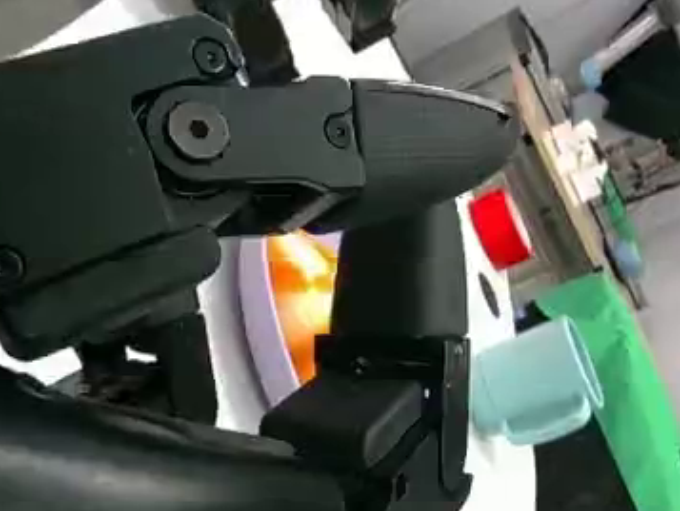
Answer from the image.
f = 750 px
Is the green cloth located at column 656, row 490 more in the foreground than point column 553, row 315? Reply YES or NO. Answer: YES
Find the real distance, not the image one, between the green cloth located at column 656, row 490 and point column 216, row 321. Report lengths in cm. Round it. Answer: Best guess: 74 cm.
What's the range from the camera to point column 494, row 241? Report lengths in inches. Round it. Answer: Its depth is about 33 in.
